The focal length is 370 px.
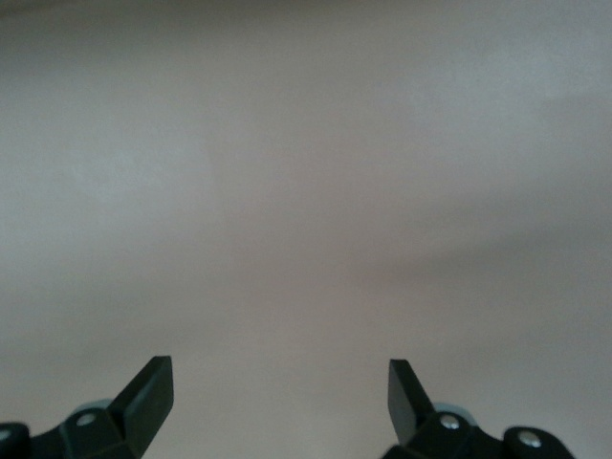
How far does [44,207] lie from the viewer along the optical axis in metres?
0.536

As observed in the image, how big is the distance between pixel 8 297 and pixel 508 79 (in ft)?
2.610

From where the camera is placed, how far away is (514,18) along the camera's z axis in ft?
1.609

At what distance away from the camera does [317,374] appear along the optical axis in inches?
22.58

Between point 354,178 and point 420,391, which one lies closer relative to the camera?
point 420,391

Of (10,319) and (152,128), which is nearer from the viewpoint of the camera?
(152,128)

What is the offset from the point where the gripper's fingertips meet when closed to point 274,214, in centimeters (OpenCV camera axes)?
(-3.7, -8.3, 37.0)

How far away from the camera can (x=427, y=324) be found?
55.8cm

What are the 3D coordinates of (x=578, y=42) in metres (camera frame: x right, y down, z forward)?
(0.363, -0.254, 0.494)

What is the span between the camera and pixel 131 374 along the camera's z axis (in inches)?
22.71

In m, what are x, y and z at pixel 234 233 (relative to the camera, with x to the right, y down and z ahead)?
(-0.107, 0.004, 0.538)

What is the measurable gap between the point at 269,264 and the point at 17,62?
445mm

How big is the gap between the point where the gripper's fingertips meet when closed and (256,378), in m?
0.451

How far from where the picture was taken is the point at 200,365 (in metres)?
0.573

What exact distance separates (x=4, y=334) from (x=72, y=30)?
463mm

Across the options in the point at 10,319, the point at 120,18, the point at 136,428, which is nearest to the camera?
the point at 136,428

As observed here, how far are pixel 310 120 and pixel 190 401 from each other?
468 millimetres

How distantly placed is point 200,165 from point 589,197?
1.832 ft

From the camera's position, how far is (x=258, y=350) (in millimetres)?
568

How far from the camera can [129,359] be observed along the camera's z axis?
573 millimetres

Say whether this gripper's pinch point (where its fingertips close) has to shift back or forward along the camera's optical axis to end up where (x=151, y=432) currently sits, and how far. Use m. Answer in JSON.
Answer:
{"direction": "back", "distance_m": 0.034}

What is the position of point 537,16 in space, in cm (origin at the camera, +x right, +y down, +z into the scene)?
(30.7, -28.7, 49.0)

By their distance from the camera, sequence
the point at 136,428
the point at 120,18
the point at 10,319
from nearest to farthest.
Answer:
the point at 136,428, the point at 120,18, the point at 10,319

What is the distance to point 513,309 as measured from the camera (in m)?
0.553

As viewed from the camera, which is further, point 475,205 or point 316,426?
point 316,426

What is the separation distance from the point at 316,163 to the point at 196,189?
17.6cm

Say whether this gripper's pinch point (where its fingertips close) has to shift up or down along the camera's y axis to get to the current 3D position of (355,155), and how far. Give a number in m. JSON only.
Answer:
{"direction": "up", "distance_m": 0.166}
